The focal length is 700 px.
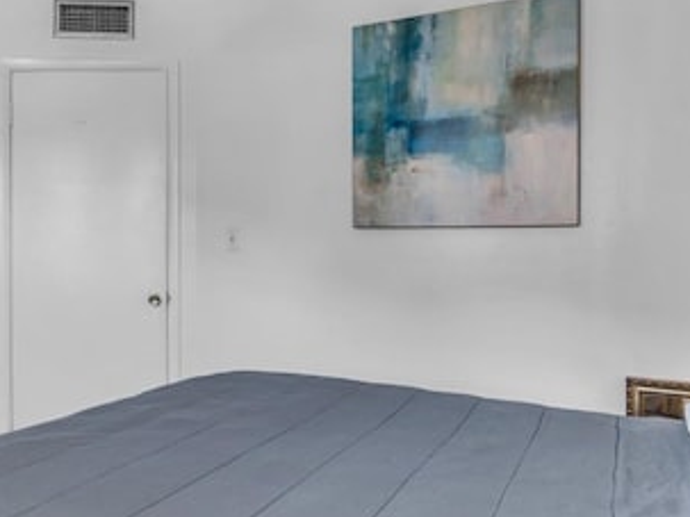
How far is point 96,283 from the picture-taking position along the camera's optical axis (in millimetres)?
3379

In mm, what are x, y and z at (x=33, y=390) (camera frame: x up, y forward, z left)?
(-676, 3327, 1587)

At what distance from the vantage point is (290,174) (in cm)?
328

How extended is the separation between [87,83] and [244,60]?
816 mm

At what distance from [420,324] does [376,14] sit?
4.43 ft

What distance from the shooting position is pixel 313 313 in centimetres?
323

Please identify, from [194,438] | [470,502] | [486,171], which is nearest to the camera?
[470,502]

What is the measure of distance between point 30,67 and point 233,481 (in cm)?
289

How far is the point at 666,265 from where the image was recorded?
105 inches

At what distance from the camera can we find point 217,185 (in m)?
3.39

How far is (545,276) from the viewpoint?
284 cm

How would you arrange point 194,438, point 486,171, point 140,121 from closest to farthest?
1. point 194,438
2. point 486,171
3. point 140,121

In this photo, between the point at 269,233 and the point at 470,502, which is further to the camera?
the point at 269,233

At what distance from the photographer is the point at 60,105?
332 centimetres

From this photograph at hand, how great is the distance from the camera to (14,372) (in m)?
3.29

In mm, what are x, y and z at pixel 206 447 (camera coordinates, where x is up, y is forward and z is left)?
(-363, 1318, 271)

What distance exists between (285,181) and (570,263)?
49.8 inches

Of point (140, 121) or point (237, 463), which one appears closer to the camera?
point (237, 463)

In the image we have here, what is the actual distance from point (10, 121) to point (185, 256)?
3.71 feet

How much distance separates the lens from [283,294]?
3.29 m

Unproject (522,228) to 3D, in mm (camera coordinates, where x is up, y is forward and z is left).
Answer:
(117, 2853, -656)

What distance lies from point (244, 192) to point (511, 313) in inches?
52.2

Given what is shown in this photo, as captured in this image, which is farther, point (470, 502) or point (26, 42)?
point (26, 42)
